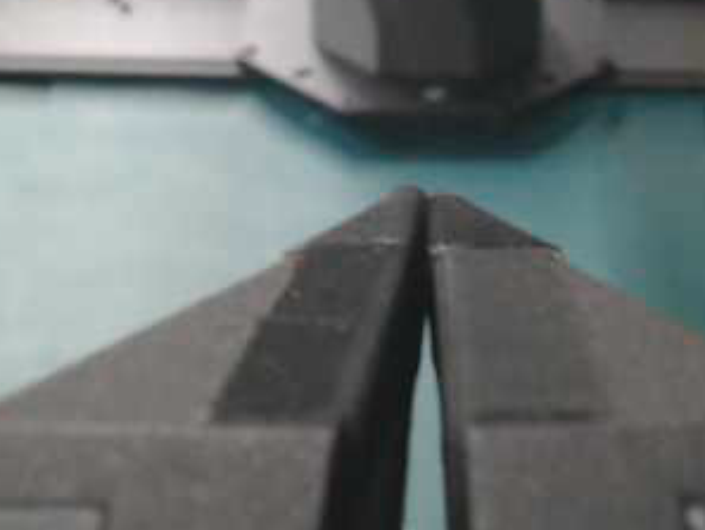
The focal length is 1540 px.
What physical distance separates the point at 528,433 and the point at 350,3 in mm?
613

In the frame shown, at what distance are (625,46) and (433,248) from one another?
662 millimetres

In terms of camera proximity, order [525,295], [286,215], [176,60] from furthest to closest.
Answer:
[176,60] → [286,215] → [525,295]

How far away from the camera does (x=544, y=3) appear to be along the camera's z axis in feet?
2.384

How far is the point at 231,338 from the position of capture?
109mm

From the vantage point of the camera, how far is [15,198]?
64.9 cm

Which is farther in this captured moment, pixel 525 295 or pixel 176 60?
pixel 176 60

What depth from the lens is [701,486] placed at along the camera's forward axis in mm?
84

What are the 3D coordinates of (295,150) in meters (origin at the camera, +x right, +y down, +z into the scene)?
(-0.025, -0.050, 0.684)

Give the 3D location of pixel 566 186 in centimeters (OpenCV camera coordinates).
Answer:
(9.2, -3.4, 66.3)

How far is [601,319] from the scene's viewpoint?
0.110 metres

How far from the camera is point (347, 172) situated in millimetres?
670

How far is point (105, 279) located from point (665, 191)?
0.241m

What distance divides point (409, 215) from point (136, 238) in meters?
0.492

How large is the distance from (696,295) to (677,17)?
0.260m

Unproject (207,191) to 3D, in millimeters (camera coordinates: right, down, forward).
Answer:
(-61, -31, 654)

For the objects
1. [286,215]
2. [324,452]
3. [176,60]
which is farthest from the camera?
[176,60]

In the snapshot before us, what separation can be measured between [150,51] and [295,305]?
0.675m

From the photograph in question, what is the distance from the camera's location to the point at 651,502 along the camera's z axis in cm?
8.3

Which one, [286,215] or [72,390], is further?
[286,215]

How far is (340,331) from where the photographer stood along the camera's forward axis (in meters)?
0.111

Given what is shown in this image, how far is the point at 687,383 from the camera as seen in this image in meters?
0.098
